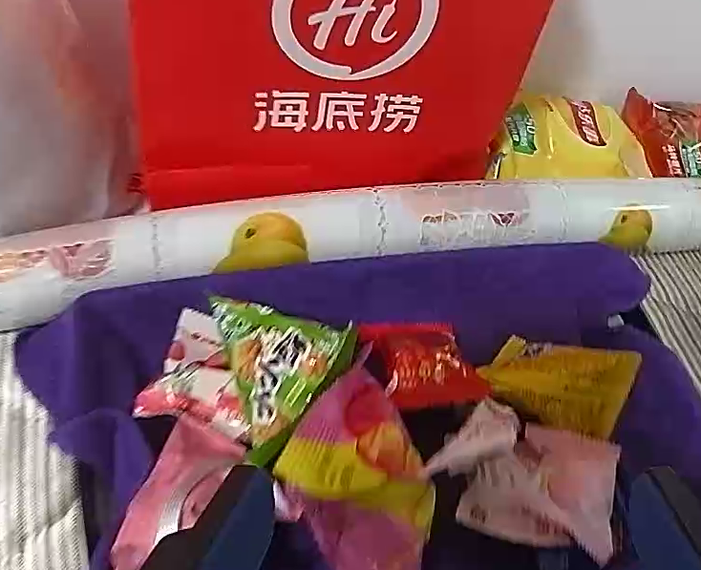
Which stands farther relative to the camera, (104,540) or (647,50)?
(647,50)

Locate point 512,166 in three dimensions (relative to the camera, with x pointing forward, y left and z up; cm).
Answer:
(40.6, -11.4, 8.6)

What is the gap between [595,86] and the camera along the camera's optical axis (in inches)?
19.70

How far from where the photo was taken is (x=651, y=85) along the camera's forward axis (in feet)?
1.67

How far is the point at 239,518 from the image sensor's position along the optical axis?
0.331 feet

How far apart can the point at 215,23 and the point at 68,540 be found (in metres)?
0.26

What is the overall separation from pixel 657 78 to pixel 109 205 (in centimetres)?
50.7

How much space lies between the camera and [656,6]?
0.44 meters

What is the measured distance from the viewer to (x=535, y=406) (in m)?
0.28

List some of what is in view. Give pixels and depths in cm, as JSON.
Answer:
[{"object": "red paper bag", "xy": [358, 10], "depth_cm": 27.4}, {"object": "purple cloth-lined basket", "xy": [559, 278], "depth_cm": 35.5}, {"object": "red packet", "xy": [430, 364], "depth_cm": 29.0}, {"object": "fruit-print roll", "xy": [310, 240], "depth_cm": 31.5}, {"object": "green packet", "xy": [282, 364], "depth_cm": 24.6}, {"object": "yellow packet", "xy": [563, 385], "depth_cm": 27.7}]

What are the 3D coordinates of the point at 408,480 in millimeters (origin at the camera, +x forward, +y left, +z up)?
(205, -20, -71)

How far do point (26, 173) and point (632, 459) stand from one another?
0.37 meters

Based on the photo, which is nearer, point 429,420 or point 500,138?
point 429,420

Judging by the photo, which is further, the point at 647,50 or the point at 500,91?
the point at 647,50

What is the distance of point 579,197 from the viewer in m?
0.36

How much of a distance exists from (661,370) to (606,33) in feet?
1.05

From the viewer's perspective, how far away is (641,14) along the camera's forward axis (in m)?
0.45

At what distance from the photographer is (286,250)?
1.023ft
